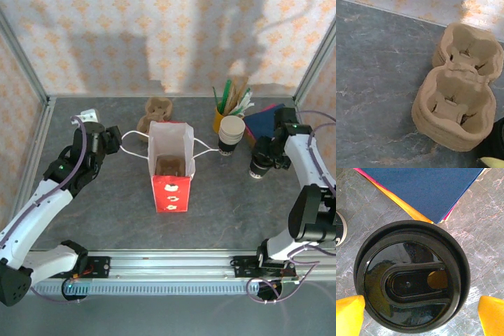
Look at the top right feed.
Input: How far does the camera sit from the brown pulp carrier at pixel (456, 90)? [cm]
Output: Around 40.6 centimeters.
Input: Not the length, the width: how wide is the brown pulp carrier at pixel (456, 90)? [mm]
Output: Around 104 millimeters across.
